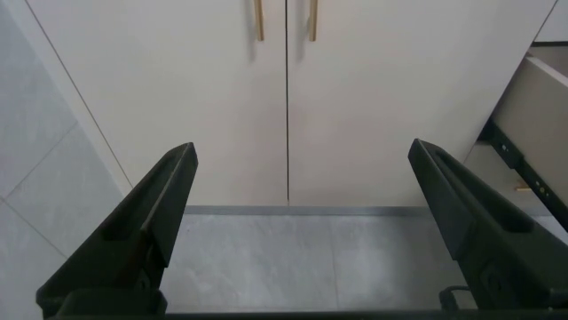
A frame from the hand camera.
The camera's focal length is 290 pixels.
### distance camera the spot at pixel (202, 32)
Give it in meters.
Somewhere near 0.473 meters.

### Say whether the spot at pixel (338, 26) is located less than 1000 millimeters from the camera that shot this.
Yep.

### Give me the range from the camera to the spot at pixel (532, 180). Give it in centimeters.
Depth: 49.8 centimeters.

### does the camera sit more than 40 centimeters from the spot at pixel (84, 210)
Yep.

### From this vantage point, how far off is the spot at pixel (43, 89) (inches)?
I'd estimate 20.8 inches.

